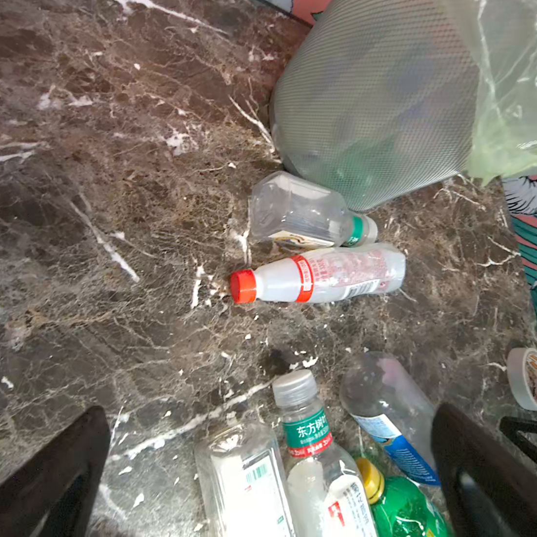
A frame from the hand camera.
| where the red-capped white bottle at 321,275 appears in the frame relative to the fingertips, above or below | above |
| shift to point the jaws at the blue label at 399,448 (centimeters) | 13.3 to the right; 23.6 down |
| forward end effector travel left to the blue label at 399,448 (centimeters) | 14.0 |
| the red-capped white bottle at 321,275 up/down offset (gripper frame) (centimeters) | 9.6 down |
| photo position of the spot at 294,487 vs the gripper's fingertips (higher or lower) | lower |
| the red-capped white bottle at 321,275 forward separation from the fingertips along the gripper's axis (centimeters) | 21.7 |
